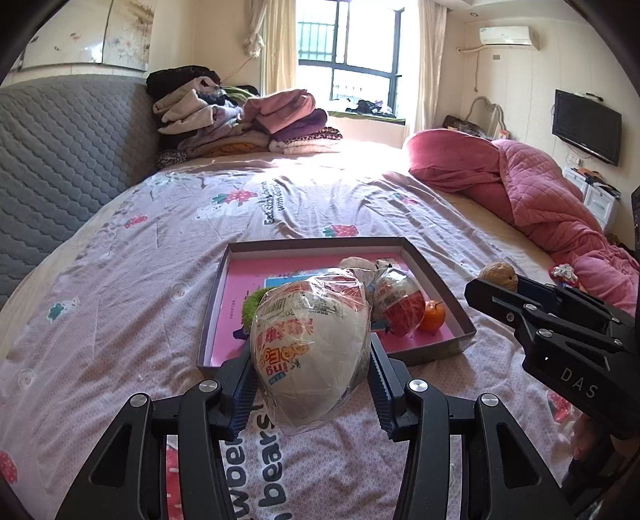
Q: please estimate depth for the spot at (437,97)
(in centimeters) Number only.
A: 213
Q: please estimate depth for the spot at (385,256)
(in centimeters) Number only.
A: 40
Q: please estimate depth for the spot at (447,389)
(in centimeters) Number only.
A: 21
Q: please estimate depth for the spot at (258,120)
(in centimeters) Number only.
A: 102
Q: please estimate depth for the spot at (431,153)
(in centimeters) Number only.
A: 75
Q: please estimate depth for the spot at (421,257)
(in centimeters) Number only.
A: 36
